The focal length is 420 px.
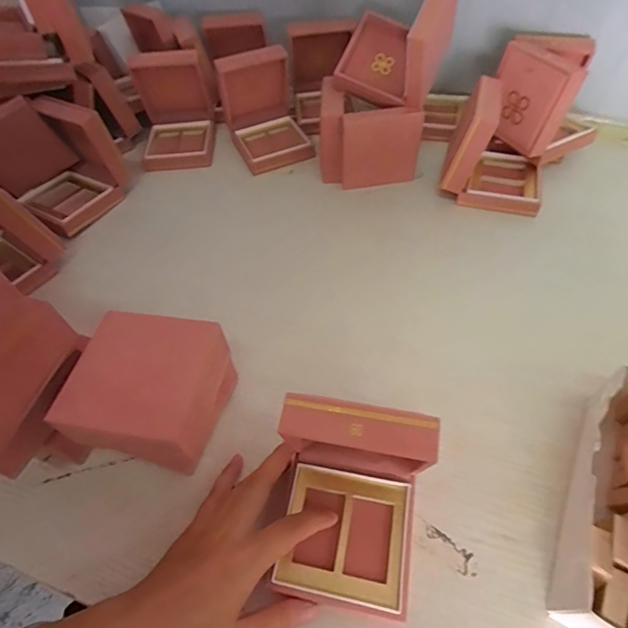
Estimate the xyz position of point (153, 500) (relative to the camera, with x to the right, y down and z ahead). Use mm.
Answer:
(-122, 142, 321)

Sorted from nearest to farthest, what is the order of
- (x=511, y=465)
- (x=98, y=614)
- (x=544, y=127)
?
(x=98, y=614)
(x=511, y=465)
(x=544, y=127)

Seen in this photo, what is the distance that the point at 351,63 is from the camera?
470mm

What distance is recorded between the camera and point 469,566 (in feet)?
0.934

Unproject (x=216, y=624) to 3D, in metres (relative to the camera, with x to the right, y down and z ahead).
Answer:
(-0.054, 0.172, 0.234)

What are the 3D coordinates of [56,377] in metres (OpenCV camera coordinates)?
(-0.170, 0.042, 0.278)

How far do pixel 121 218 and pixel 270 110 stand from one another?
0.253 metres

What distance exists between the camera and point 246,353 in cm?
40.4

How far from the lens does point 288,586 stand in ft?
0.880

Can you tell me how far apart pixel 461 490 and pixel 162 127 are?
56.1cm

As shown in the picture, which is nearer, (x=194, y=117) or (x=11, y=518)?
(x=11, y=518)

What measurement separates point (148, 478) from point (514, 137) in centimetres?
51.4

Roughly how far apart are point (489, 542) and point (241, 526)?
0.560 ft

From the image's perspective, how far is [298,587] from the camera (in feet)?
0.881

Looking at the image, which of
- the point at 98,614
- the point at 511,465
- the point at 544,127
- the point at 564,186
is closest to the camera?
the point at 98,614

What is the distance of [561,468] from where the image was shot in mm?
315

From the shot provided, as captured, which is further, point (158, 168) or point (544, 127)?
point (158, 168)

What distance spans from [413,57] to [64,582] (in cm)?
51.6

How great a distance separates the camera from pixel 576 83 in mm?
429

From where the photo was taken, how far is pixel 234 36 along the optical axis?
578 mm

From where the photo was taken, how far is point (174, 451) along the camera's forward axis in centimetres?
26.5

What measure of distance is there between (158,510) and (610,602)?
0.292m
